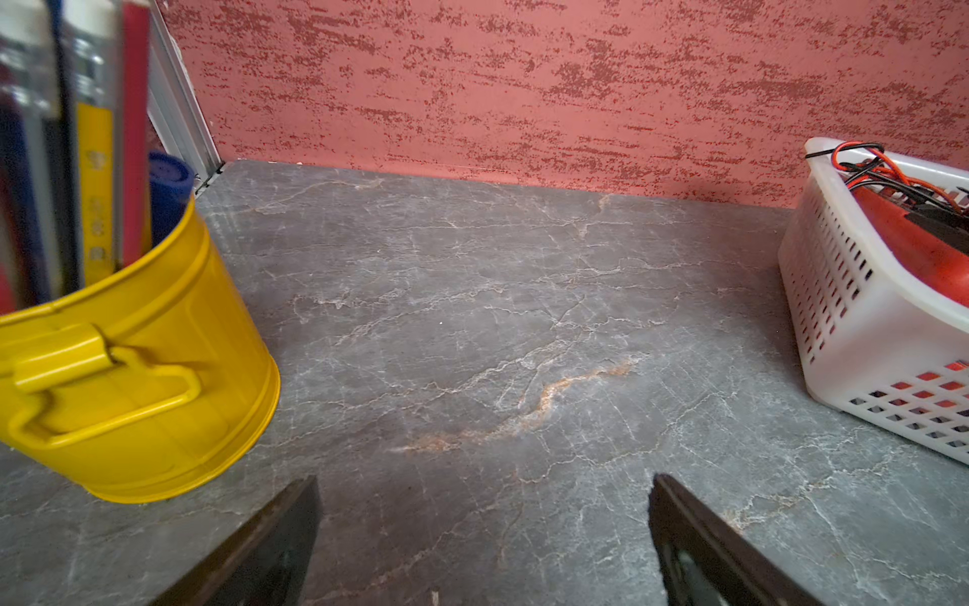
In this image, the white perforated basket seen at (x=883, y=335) sits on the gripper's right.
The axial distance from the jaws to the white perforated basket is 10 centimeters.
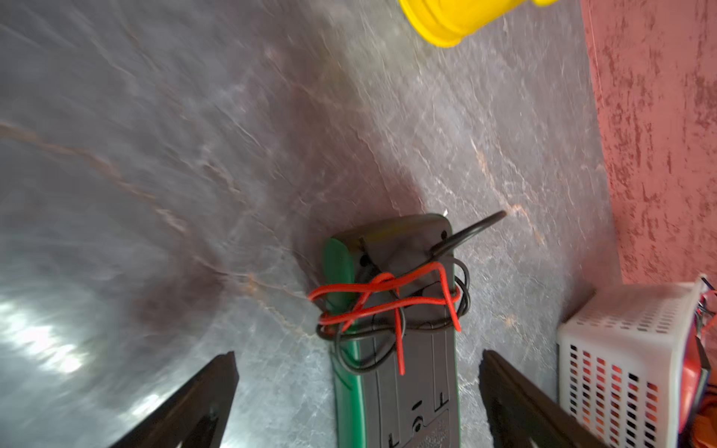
In this image, the white perforated basket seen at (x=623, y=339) sits on the gripper's right.
The axial distance from the jaws to the white perforated basket is 13 centimeters.
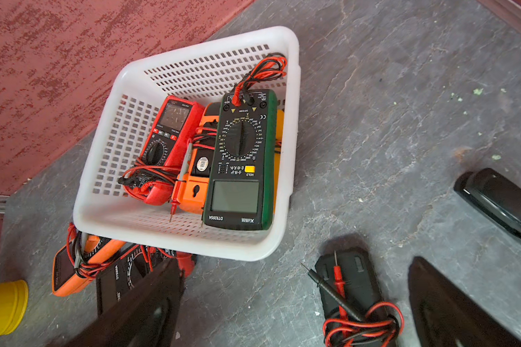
In this image, the green multimeter seen at (x=240, y=193) sits on the gripper's left.
The axial distance from the jaws to the green multimeter seen at (x=240, y=193) is 17 centimeters.
